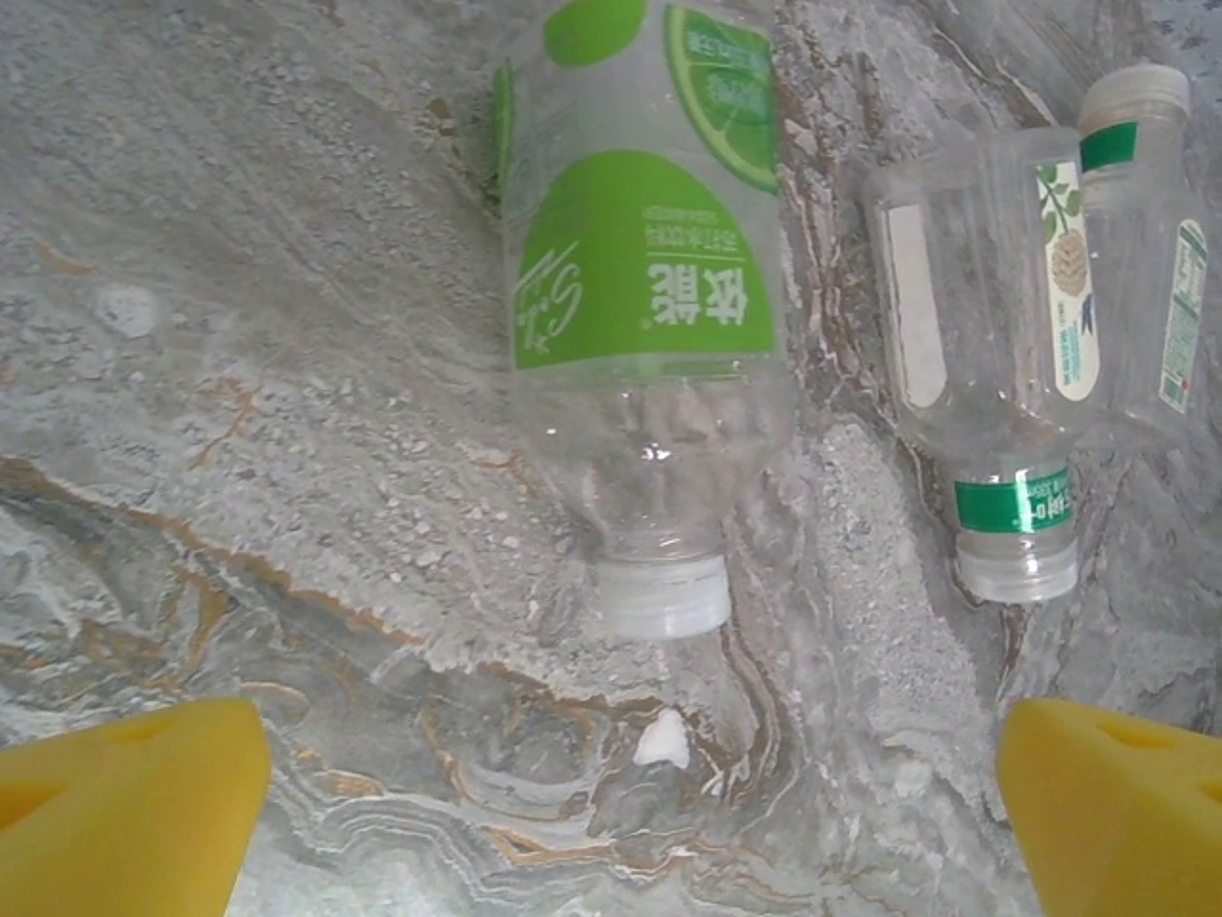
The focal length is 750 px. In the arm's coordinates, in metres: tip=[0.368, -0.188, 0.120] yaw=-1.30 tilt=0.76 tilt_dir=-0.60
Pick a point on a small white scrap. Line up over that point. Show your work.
Small white scrap: pixel (663, 740)
Spot straight below the gripper: (375, 614)
Offset right in the picture ≈ 0.087 m
Offset up in the picture ≈ -0.048 m
Picture right, in the arm's axes = (cos(yaw), sin(yaw)) = (cos(-1.30), sin(-1.30)) = (0.267, -0.964)
Picture up, in the arm's axes = (-sin(yaw), cos(yaw)) = (0.964, 0.267)
Move = offset right × picture right + offset up × picture up = 0.087 × (0.267, -0.964) + (-0.048) × (0.964, 0.267) = (-0.023, -0.097) m
Goal = tip + move = (0.368, -0.188) + (-0.023, -0.097) = (0.345, -0.285) m
Length of the move = √((-0.023)² + (-0.097)²) = 0.100 m
Lined up before moving (within 0.02 m)? 0.100 ≥ 0.02, so no
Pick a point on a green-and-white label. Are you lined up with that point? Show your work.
Green-and-white label: pixel (1033, 505)
Spot straight below the gripper: (375, 614)
Offset right in the picture ≈ 0.214 m
Offset up in the picture ≈ 0.020 m
Picture right, in the arm's axes = (cos(yaw), sin(yaw)) = (cos(-1.30), sin(-1.30)) = (0.267, -0.964)
Picture up, in the arm's axes = (-sin(yaw), cos(yaw)) = (0.964, 0.267)
Move = offset right × picture right + offset up × picture up = 0.214 × (0.267, -0.964) + 0.020 × (0.964, 0.267) = (0.076, -0.201) m
Goal = tip + move = (0.368, -0.188) + (0.076, -0.201) = (0.444, -0.389) m
Length of the move = √(0.076² + (-0.201)²) = 0.215 m
Lined up (within 0.02 m)? 0.215 ≥ 0.02, so no
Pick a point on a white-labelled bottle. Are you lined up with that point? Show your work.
White-labelled bottle: pixel (1142, 211)
Spot straight below the gripper: (375, 614)
Offset right in the picture ≈ 0.293 m
Offset up in the picture ≈ 0.138 m
Picture right, in the arm's axes = (cos(yaw), sin(yaw)) = (cos(-1.30), sin(-1.30)) = (0.267, -0.964)
Picture up, in the arm's axes = (-sin(yaw), cos(yaw)) = (0.964, 0.267)
Move = offset right × picture right + offset up × picture up = 0.293 × (0.267, -0.964) + 0.138 × (0.964, 0.267) = (0.211, -0.246) m
Goal = tip + move = (0.368, -0.188) + (0.211, -0.246) = (0.579, -0.434) m
Length of the move = √(0.211² + (-0.246)²) = 0.324 m
Lined up (within 0.02 m)? 0.324 ≥ 0.02, so no
